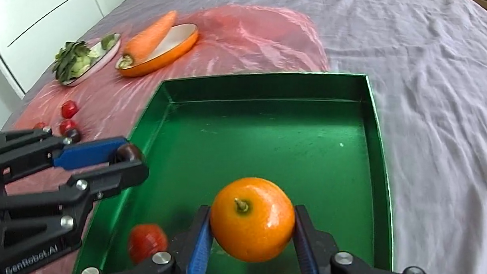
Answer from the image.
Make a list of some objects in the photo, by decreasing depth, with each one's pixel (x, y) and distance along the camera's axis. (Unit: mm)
1. white plate: [105, 57], 459 mm
2. green leafy vegetable: [74, 59], 446 mm
3. orange plate: [181, 39], 417 mm
4. orange carrot: [138, 49], 380 mm
5. red tomato: [69, 109], 347 mm
6. red tomato: [144, 241], 153 mm

